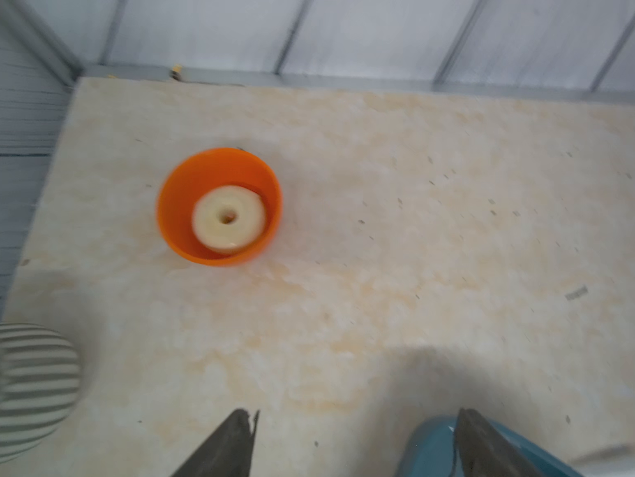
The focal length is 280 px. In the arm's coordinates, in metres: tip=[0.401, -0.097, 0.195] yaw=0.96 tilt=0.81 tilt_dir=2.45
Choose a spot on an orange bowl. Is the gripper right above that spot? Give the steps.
Orange bowl: at (220, 167)
Going straight down, the gripper lands at: (331, 384)
Offset right in the image ≈ -0.112 m
Offset up in the image ≈ 0.186 m
Image right, in the arm's axes = (cos(yaw), sin(yaw)) = (cos(0.96), sin(0.96)) = (0.574, 0.819)
Image up, in the arm's axes = (-sin(yaw), cos(yaw)) = (-0.819, 0.574)
Move = offset right * image right + offset up * image up = -0.112 * (0.574, 0.819) + 0.186 * (-0.819, 0.574) = (-0.217, 0.015) m
Target = tip + move = (0.401, -0.097) + (-0.217, 0.015) = (0.184, -0.082) m
Length of the move = sqrt((-0.217)^2 + 0.015^2) = 0.218 m
Lined up (within 0.02 m)? 0.218 >= 0.02, so no
